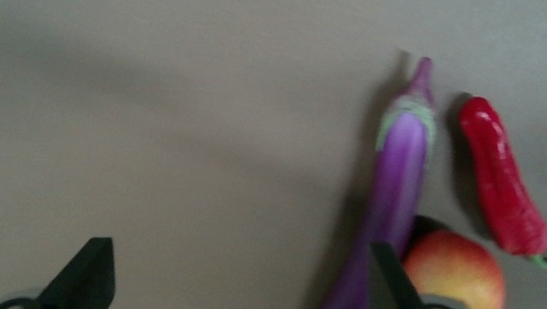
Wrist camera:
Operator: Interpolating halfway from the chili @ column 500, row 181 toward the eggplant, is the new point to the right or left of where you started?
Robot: left
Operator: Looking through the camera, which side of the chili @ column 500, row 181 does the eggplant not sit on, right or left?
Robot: right
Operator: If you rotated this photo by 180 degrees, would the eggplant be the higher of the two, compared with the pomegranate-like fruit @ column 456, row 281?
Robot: no
